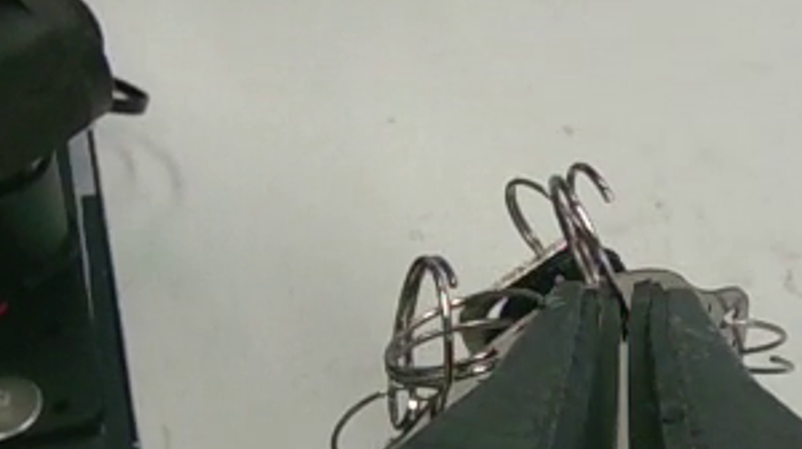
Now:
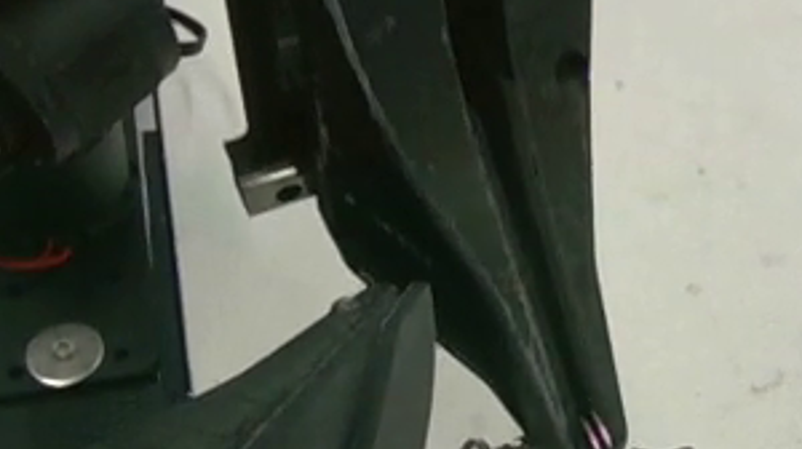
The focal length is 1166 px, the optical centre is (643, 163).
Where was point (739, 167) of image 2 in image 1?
[696, 199]
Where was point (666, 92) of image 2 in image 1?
[617, 135]
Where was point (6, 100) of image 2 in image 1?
out of view
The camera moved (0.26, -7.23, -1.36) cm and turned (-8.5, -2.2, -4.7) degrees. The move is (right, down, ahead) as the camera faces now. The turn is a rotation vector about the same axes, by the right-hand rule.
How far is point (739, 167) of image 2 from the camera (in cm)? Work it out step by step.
In image 1: (696, 199)
Lens distortion: small
With the camera's turn undone = (696, 199) rotated by (8.5, 2.2, 4.7) degrees = (745, 32)
Disparity in y = 32 − 167 = -135 px
Pixels from centre = 32 − 163 = -131 px
Depth = (focal length × move down − pixels from centre × move ahead) ÷ disparity = (1166 × (-7.23) − (-131) × (-1.36)) ÷ (-135) = (-8430.18 − 178.16) ÷ (-135) = -8608.34 ÷ (-135) = 63.8 cm
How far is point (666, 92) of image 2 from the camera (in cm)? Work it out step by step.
In image 1: (617, 135)
Lens distortion: small
With the camera's turn undone = (617, 135) rotated by (8.5, 2.2, 4.7) degrees = (671, -40)
Disparity in y = -40 − 92 = -132 px
Pixels from centre = -40 − 163 = -203 px
Depth = (focal length × move down − pixels from centre × move ahead) ÷ disparity = (1166 × (-7.23) − (-203) × (-1.36)) ÷ (-132) = (-8430.18 − 276.08) ÷ (-132) = -8706.26 ÷ (-132) = 66.0 cm
